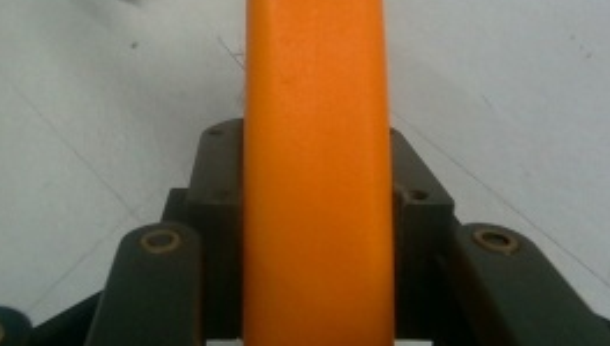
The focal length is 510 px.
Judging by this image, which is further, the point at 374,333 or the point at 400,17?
the point at 400,17

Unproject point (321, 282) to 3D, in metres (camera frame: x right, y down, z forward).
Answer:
(0.002, 0.015, 0.072)

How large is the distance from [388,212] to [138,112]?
0.134 metres

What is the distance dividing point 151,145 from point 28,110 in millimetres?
50

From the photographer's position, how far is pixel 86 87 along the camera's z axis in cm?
18.5

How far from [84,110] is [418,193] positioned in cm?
14.4

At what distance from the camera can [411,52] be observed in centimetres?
19.9

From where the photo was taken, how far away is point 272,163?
0.243 feet

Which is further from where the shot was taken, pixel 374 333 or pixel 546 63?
pixel 546 63

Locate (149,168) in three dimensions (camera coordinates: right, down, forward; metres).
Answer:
(-0.056, -0.002, 0.178)

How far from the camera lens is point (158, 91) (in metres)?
0.186

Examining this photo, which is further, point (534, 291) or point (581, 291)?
point (581, 291)

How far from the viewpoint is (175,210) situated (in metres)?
0.085

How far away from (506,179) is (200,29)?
0.418 feet

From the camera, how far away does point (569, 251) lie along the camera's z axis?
0.595 feet

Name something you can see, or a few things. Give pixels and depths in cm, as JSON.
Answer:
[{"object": "orange handle", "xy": [318, 142], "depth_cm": 7.4}]

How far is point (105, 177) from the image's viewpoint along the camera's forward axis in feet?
0.577

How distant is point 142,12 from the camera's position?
0.640 feet
